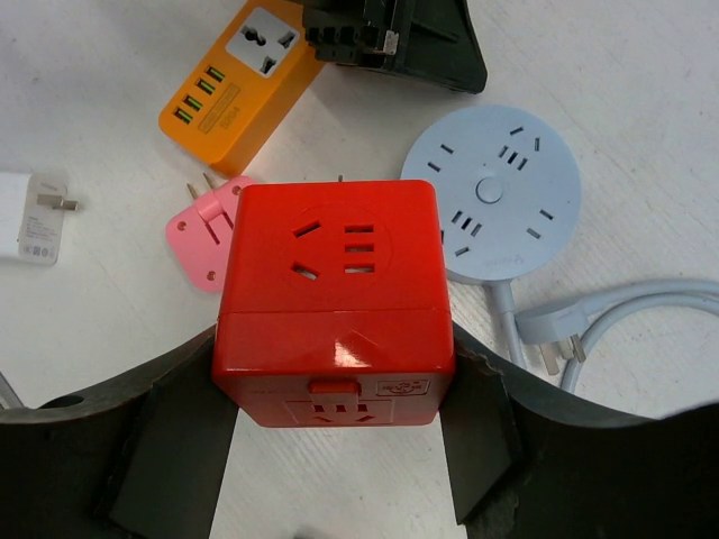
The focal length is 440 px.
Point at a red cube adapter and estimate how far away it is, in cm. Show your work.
Pixel: (335, 322)
Edge pixels: (221, 306), (447, 301)
Apparent size = sqrt((447 - 221)^2 + (306 - 301)^2) = 226 px
Physical size ≈ 5.7 cm
Depth = focal length * physical size / apparent size = 440 * 5.7 / 226 = 11.1 cm
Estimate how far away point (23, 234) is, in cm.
25.9
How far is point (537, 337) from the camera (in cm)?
23.3
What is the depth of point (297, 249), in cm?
11.8
